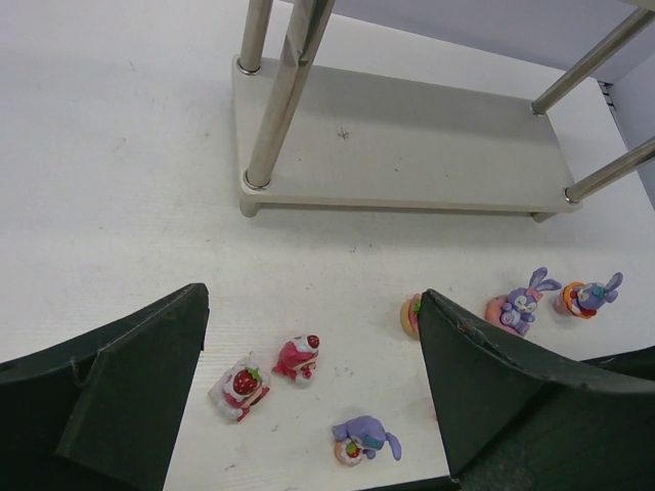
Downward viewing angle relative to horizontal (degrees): 60
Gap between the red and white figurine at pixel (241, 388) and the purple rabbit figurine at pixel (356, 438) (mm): 80
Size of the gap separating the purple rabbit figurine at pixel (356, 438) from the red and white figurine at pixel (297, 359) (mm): 49
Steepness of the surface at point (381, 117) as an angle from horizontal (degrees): 1
